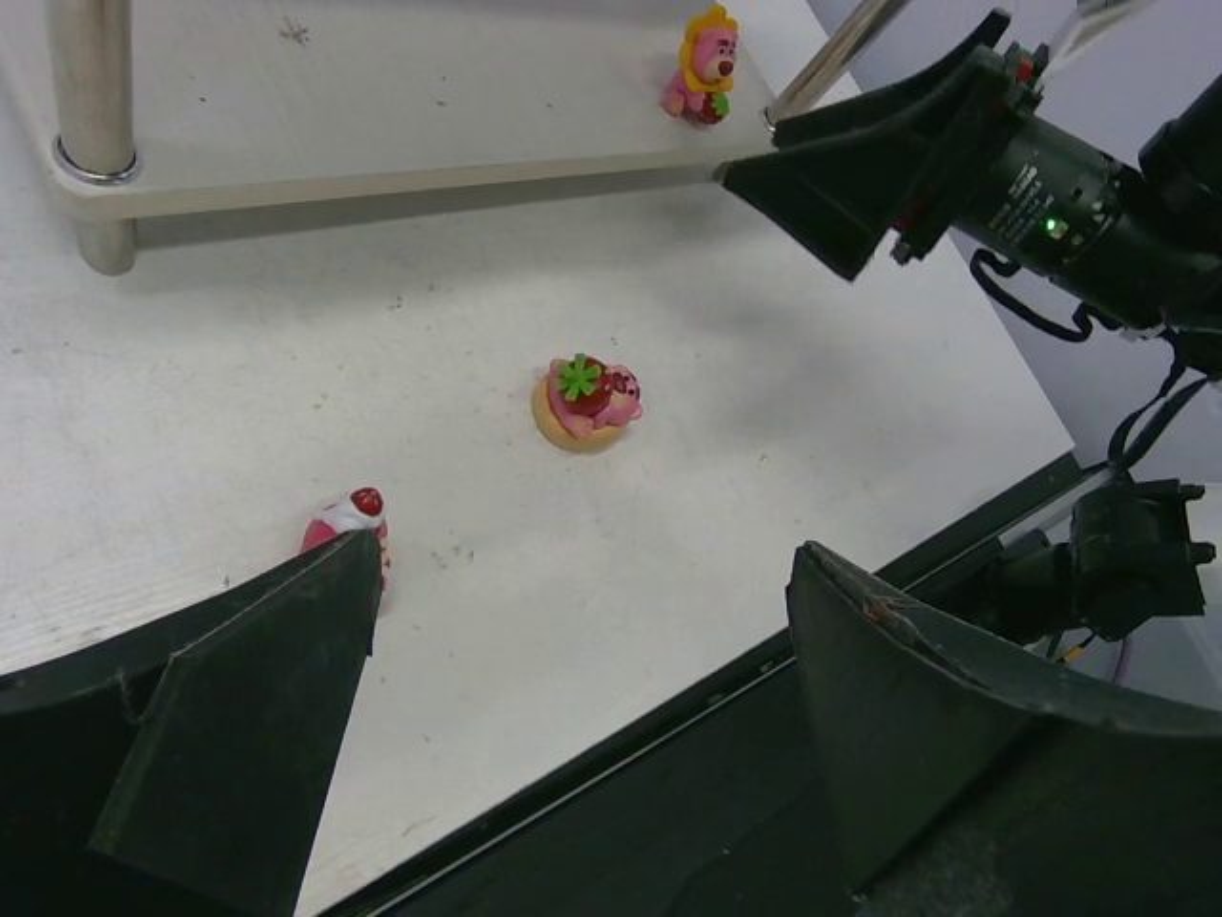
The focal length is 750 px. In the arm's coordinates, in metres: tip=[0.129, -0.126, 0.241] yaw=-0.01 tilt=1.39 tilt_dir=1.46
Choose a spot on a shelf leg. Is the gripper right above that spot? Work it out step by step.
Shelf leg: pixel (104, 148)
Going straight down, the gripper lands at: (342, 713)
Error right in the picture ≈ -0.141 m
Error up in the picture ≈ 0.188 m
Picture right, in the arm's axes = (cos(yaw), sin(yaw)) = (cos(-0.01), sin(-0.01)) = (1.000, -0.010)
Picture up, in the arm's axes = (-sin(yaw), cos(yaw)) = (0.010, 1.000)
Move = error right × picture right + error up × picture up = -0.141 × (1.000, -0.010) + 0.188 × (0.010, 1.000) = (-0.139, 0.189) m
New position = tip + move = (0.129, -0.126) + (-0.139, 0.189) = (-0.010, 0.063) m
Distance to move = √((-0.139)² + 0.189²) = 0.235 m
Lined up (within 0.02 m)? 0.235 ≥ 0.02, so no
